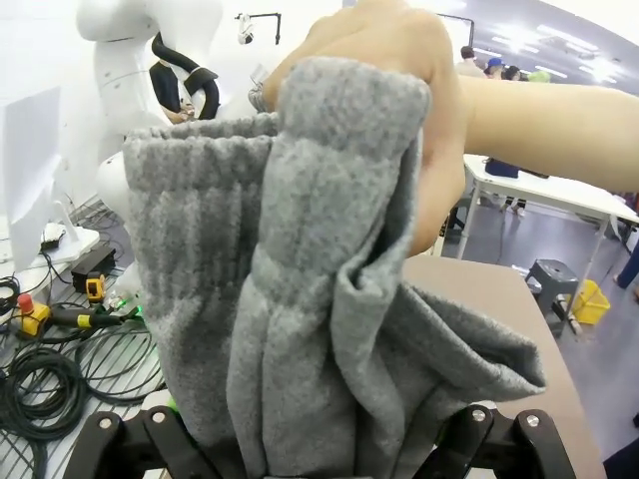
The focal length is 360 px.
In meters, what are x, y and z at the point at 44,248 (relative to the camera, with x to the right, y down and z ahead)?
(-0.777, 0.002, 0.813)

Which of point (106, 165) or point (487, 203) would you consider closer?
point (106, 165)

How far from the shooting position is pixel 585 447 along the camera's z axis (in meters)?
0.37

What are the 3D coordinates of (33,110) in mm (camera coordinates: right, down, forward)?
(-668, -323, 609)

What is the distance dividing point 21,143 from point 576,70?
22.676ft

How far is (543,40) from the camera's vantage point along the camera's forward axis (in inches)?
167.10

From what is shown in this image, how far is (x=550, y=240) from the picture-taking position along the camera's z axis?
317.6 cm

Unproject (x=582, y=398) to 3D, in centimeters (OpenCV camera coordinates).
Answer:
(140.5, 80.4, 144.3)

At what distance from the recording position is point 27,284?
70.2 cm

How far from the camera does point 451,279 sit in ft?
2.50

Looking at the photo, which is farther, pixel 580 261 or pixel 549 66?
pixel 549 66

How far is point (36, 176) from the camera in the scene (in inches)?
27.30

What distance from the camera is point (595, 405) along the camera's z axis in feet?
4.54

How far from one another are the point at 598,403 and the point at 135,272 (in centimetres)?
216.1

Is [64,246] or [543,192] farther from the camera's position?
[543,192]

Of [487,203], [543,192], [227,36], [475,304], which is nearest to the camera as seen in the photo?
[475,304]

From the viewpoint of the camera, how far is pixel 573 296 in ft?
5.84

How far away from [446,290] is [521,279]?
9.09 inches

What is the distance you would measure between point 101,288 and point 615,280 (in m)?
3.73

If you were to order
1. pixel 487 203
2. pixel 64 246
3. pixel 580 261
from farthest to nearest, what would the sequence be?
pixel 487 203 > pixel 580 261 > pixel 64 246

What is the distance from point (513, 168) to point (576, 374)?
1.24 metres

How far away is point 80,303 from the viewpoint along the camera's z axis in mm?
760

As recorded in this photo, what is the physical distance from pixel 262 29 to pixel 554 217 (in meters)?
3.88
